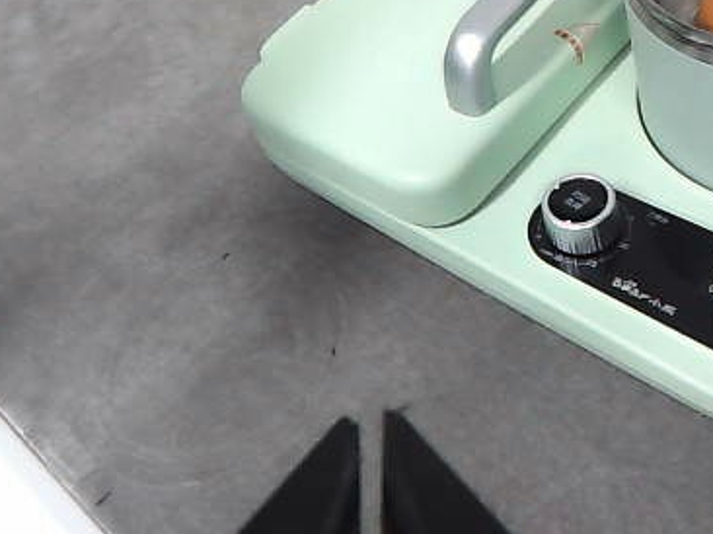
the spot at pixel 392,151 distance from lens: 0.434 m
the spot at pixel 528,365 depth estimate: 0.441 m
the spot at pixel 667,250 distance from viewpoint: 0.387 m
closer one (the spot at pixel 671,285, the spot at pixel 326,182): the spot at pixel 671,285
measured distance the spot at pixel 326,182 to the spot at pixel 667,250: 0.185 m
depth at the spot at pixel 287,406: 0.472 m
